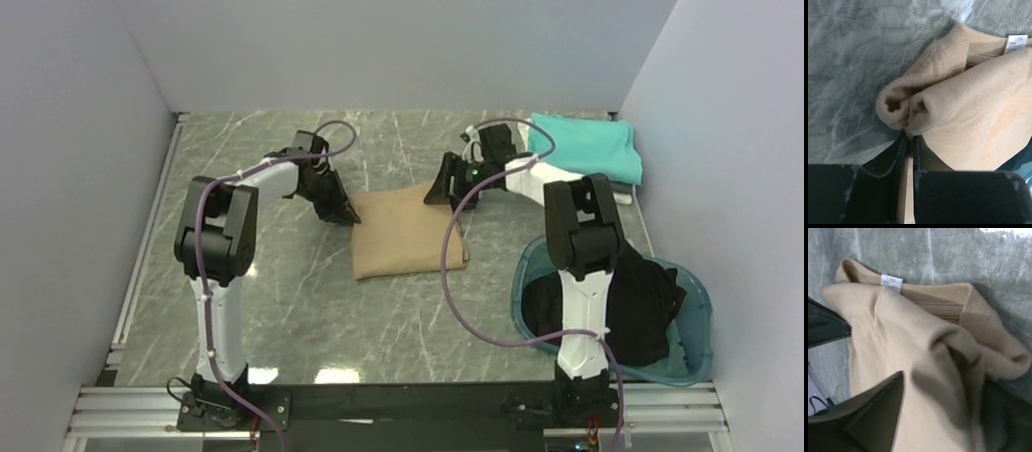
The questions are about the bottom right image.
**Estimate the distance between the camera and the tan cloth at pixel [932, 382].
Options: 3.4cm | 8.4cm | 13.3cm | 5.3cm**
13.3cm

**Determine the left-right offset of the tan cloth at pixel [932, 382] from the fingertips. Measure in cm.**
Left: 0.4cm.

